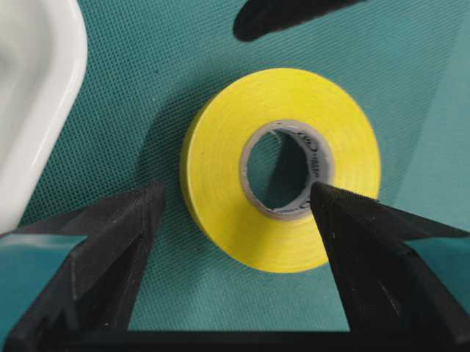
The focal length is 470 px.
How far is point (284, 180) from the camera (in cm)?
17.9
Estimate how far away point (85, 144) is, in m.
0.16
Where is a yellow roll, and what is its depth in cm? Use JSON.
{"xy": [294, 102], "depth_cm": 15.3}
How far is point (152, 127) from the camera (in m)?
0.17
